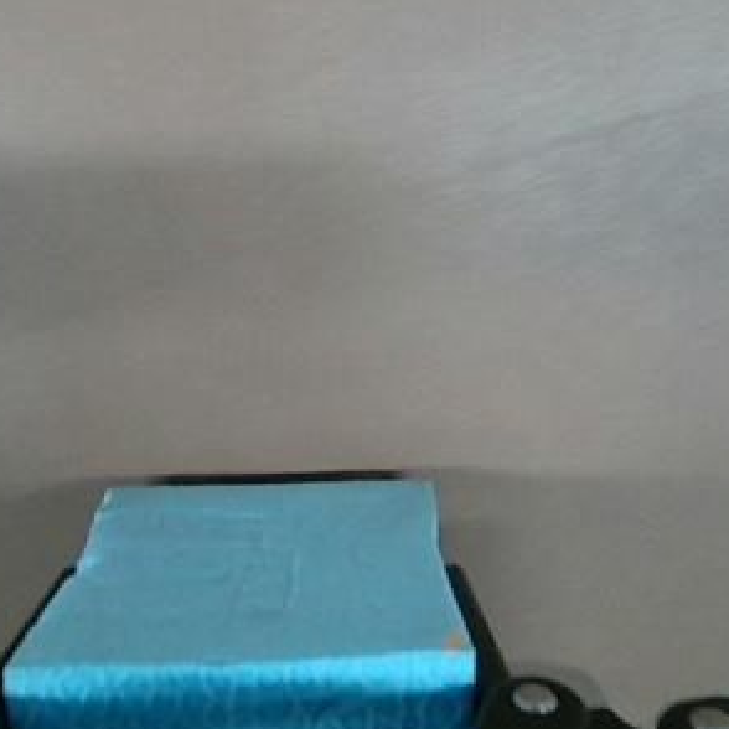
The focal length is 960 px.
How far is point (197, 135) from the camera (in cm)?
17.7
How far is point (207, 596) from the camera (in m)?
0.130
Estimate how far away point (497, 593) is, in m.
0.184
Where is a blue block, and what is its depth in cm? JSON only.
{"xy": [249, 673], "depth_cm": 11.2}
